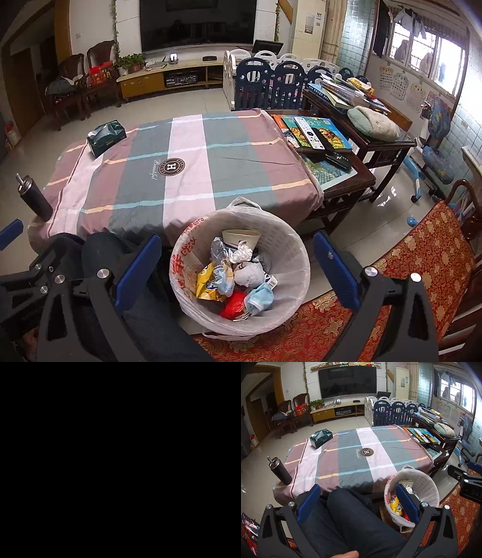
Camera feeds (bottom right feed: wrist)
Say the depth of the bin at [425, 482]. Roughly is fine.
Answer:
38 cm
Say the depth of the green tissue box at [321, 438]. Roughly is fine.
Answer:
61 cm
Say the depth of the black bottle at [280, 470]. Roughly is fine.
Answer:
33 cm
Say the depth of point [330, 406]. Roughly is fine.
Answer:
210 cm
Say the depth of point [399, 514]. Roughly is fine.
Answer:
33 cm
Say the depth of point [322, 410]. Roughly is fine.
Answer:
207 cm
